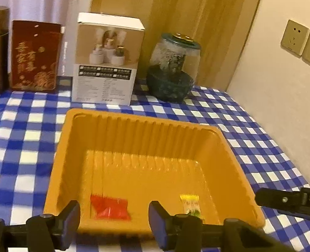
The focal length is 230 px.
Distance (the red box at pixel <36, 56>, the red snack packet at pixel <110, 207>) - 0.351 m.
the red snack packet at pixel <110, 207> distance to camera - 0.285 m.
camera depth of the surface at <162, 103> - 0.589 m.
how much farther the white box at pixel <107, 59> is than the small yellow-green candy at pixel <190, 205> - 0.127 m.
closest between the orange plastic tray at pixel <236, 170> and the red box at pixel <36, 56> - The orange plastic tray.
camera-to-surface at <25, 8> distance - 1.075 m.
